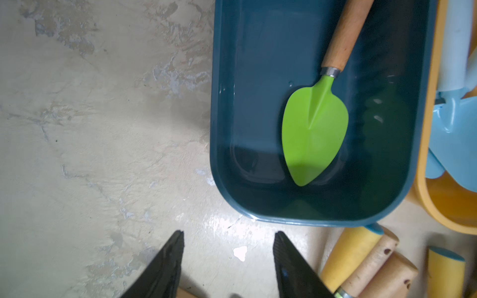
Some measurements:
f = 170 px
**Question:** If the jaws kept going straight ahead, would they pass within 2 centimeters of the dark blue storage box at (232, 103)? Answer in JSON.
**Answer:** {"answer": false}

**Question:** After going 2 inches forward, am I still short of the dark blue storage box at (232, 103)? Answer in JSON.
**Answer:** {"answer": true}

